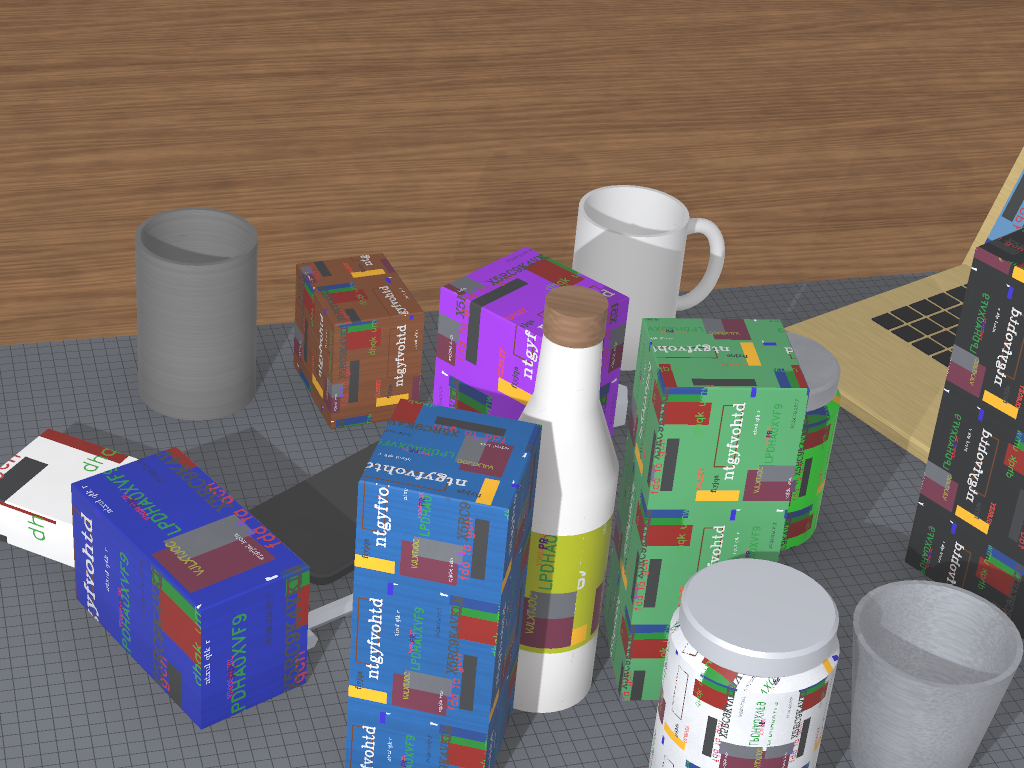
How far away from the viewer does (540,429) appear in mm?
975

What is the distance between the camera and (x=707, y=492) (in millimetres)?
1019

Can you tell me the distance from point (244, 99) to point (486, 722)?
255.6 cm

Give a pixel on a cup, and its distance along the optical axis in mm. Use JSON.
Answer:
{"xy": [932, 651], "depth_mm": 1069}

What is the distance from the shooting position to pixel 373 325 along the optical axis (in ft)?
4.105

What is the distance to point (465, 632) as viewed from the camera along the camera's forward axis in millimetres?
959

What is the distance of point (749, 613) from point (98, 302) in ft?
6.571

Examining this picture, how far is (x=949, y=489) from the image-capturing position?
45.90 inches

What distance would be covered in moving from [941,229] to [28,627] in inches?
92.39

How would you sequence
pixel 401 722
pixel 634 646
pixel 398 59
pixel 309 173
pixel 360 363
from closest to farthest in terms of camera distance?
1. pixel 401 722
2. pixel 634 646
3. pixel 360 363
4. pixel 309 173
5. pixel 398 59

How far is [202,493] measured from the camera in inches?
42.62

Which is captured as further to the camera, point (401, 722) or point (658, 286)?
point (658, 286)

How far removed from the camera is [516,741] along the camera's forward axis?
105.5cm

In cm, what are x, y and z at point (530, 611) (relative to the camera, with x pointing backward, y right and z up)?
(-104.0, 0.9, -11.5)

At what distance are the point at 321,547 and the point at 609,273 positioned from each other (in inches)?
11.36

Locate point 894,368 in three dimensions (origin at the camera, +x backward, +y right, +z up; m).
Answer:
(-1.373, 0.255, 0.010)

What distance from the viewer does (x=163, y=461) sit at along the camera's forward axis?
110.4 centimetres

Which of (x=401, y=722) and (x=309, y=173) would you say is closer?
(x=401, y=722)
